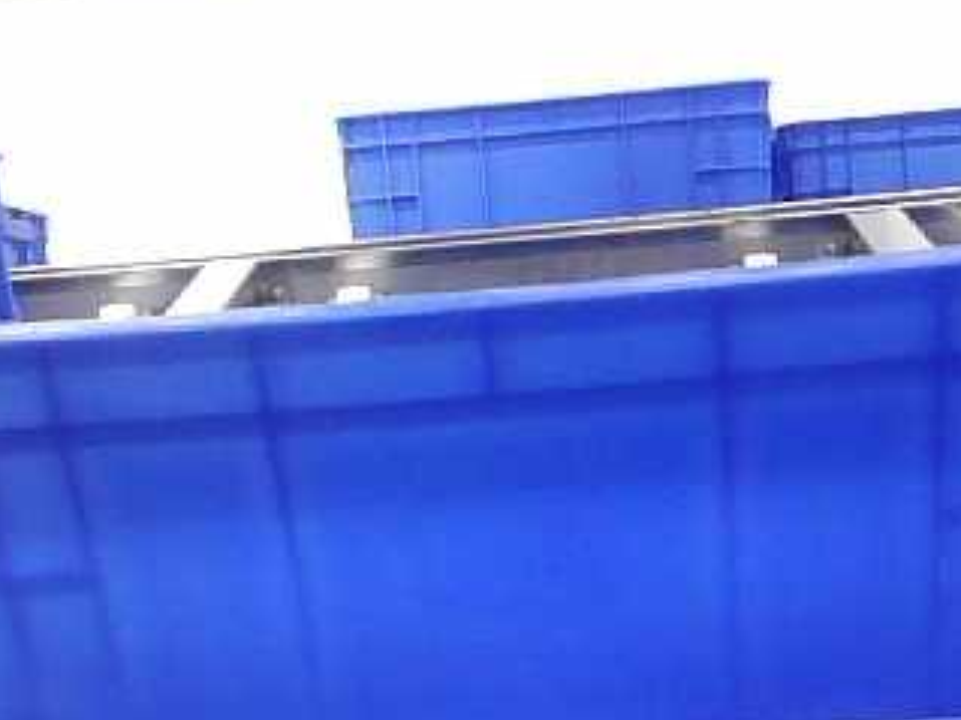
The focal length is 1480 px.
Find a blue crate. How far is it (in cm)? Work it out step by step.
Pixel: (673, 149)
Edge pixels: (346, 178), (769, 140)
Apparent size = sqrt((769 - 346)^2 + (178 - 140)^2) = 425 px
True size: about 42.1 cm
Distance from the camera = focal length * true size / apparent size = 1480 * 42.1 / 425 = 146.6 cm
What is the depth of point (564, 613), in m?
0.48
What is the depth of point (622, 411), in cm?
45.0
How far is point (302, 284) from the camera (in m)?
1.12
